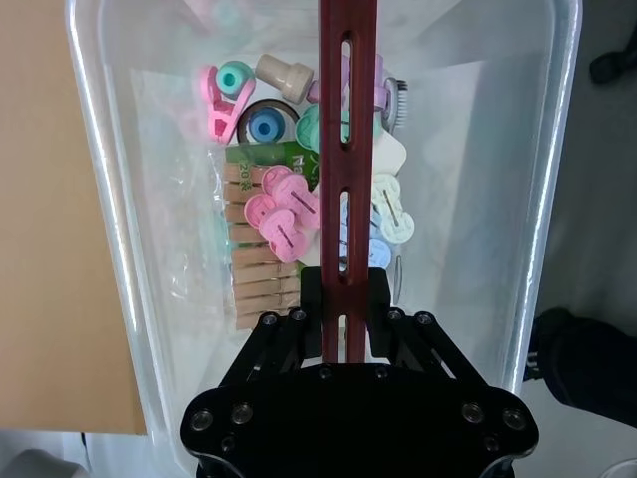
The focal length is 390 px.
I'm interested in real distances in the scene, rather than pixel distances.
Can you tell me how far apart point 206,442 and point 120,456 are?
0.797 meters

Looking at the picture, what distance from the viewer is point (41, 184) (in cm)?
40.2

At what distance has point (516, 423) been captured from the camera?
10.7cm

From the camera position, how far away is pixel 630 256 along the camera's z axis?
3.152 ft

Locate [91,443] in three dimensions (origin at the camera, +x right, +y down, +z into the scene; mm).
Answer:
(-398, 359, 679)

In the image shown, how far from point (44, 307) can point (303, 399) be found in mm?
456

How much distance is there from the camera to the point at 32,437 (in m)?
0.641

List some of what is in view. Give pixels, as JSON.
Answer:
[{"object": "red-brown slotted handle bar", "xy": [348, 119]}, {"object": "basket", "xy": [149, 250]}]

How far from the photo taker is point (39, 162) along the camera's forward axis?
39.5cm

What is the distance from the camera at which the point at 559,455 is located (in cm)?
115.0

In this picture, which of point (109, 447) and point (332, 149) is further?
point (109, 447)

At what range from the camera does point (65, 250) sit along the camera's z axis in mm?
425

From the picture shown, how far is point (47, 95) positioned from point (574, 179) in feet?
3.253

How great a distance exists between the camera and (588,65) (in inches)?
32.00

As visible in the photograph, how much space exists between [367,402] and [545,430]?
1.291m

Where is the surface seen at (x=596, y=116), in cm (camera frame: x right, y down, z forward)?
(59.8, -26.4, 84.0)

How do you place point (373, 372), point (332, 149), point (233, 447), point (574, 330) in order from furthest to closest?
point (574, 330), point (332, 149), point (373, 372), point (233, 447)

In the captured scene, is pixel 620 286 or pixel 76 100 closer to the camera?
pixel 76 100
